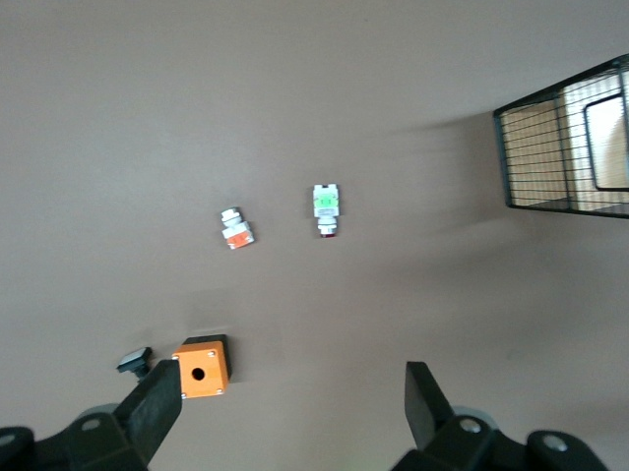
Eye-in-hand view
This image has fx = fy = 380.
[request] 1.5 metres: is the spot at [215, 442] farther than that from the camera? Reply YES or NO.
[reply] NO
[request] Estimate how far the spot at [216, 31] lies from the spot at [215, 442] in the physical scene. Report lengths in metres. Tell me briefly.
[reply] Estimated: 0.699 metres.
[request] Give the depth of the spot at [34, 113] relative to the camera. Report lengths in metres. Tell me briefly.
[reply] Approximately 0.613 metres.
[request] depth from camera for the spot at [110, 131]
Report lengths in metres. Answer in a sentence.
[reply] I'd say 0.616 metres.
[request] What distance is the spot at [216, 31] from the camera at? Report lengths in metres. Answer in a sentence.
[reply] It's roughly 0.596 metres from the lens.
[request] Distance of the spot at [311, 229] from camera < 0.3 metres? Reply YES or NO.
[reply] NO
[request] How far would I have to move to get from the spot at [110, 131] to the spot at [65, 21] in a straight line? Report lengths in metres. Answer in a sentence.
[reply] I'd say 0.177 metres.
